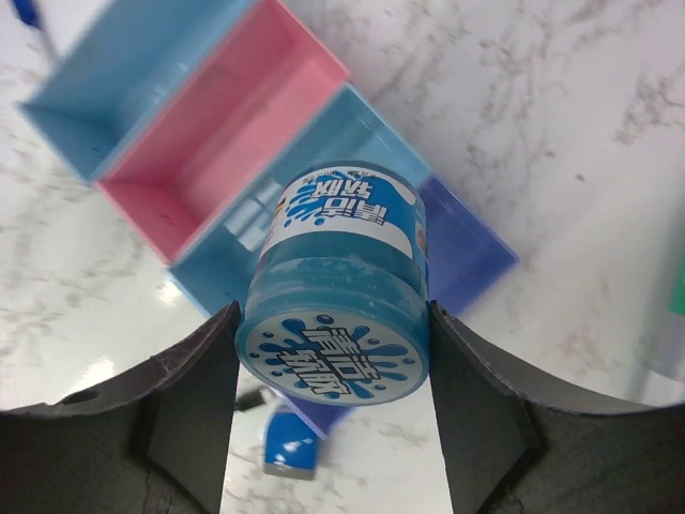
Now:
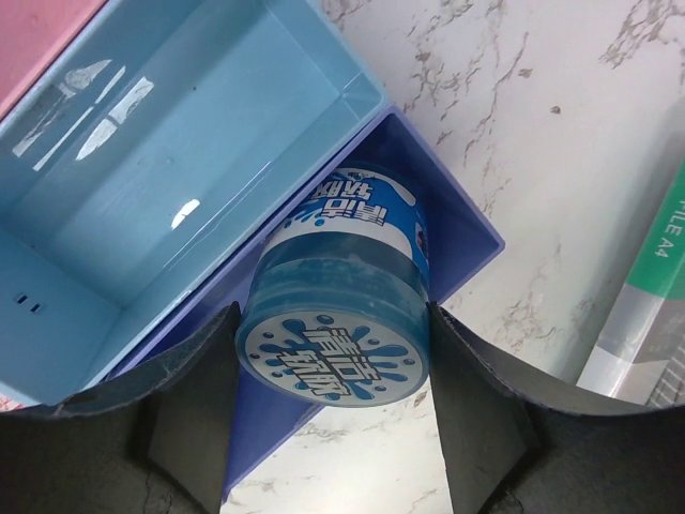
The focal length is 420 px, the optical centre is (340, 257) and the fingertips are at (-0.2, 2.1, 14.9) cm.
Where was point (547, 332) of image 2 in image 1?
[609, 364]
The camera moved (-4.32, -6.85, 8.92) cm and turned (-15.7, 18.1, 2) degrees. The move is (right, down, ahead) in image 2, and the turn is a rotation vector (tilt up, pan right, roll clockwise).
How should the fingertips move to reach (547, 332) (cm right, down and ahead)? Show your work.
In image 1: (609, 364)
Lens distortion: small
Without the rotation = (609, 364) rotated by (15.7, -18.1, -2) degrees = (445, 234)
Shift in x = 445 − 547 = -102 px
Pixels from centre = 445 − 340 = 105 px
Depth = (focal length × move right − pixels from centre × move ahead) ÷ shift = (420 × (-4.32) − 105 × 8.92) ÷ (-102) = (-1814.4 − 936.6) ÷ (-102) = -2751 ÷ (-102) = 27.0 cm
Right of the camera = (x − centre x) × depth ÷ focal length = (547 − 340) × 27.0 ÷ 420 = 13.3 cm
Down from the camera = (y − centre y) × depth ÷ focal length = (332 − 257) × 27.0 ÷ 420 = 4.8 cm
From the fingertips = (right, down, depth) − fingertips = (13.3, 4.8, 27.0) − (-0.2, 2.1, 14.9) = (13.5, 2.7, 12.1) cm
Between the fingers? no
